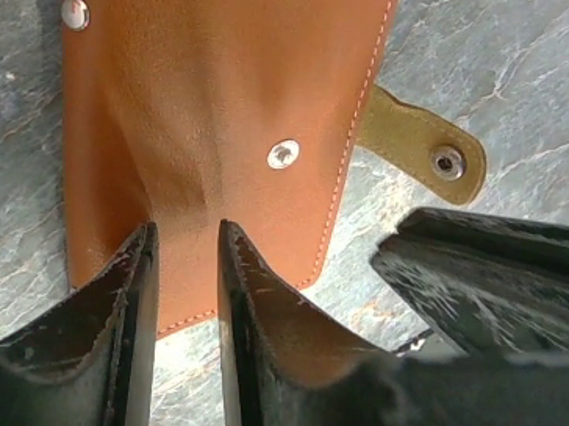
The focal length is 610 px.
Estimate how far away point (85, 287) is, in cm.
10.3
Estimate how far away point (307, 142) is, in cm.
15.8
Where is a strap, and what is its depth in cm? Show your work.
Position in the image: (419, 142)
Endpoints: (405, 172), (439, 117)
Size in the image = √((439 - 405)² + (172 - 117)²) = 65 px
Real size ≈ 1.9 cm
Depth = focal length · real size / size in the image = 610 · 1.9 / 65 = 17.8 cm
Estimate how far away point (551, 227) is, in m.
0.121
